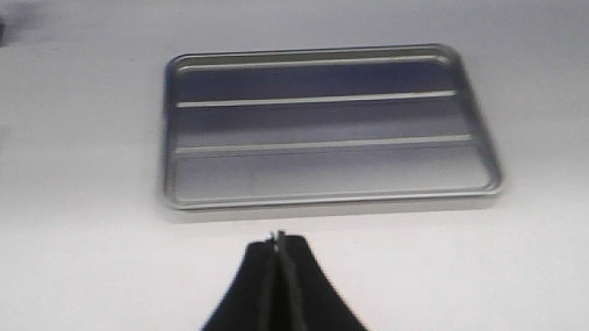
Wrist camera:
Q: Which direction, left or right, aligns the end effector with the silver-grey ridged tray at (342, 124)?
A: right
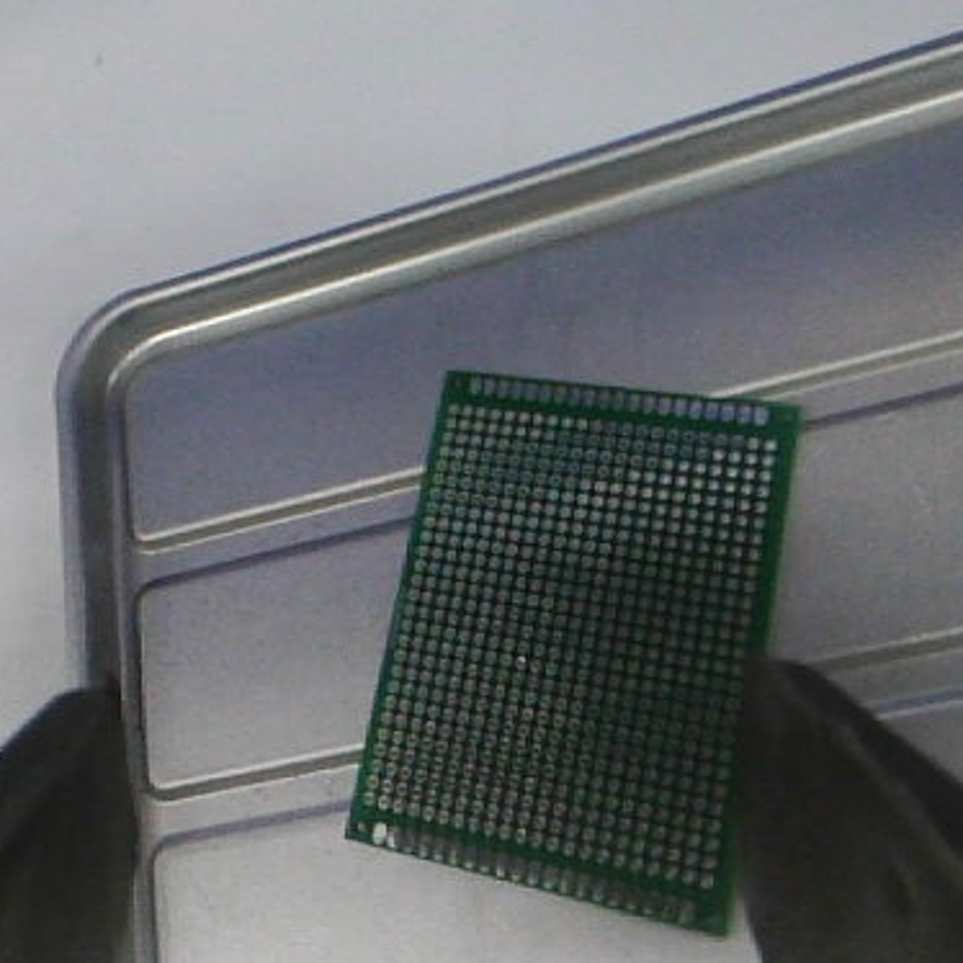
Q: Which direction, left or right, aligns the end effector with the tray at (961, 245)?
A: right
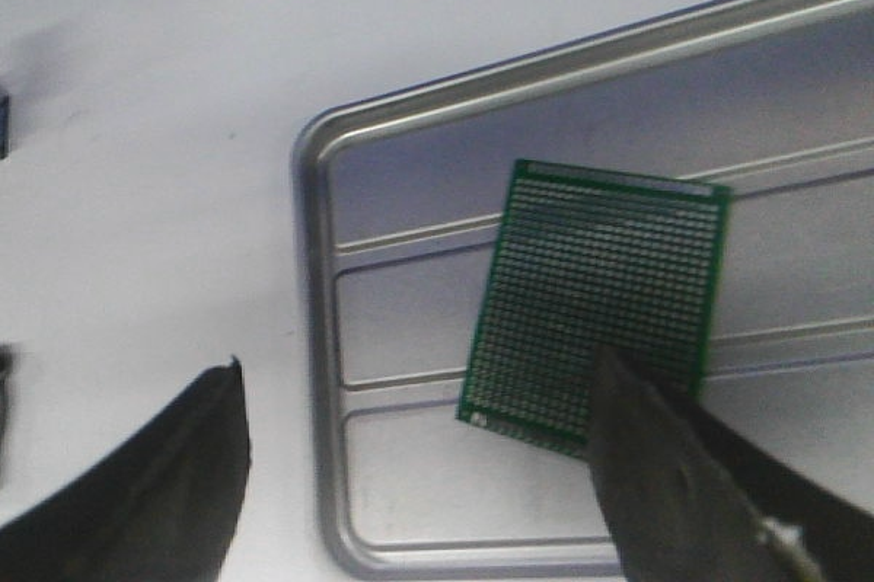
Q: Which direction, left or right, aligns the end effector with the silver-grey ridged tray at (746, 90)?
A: right
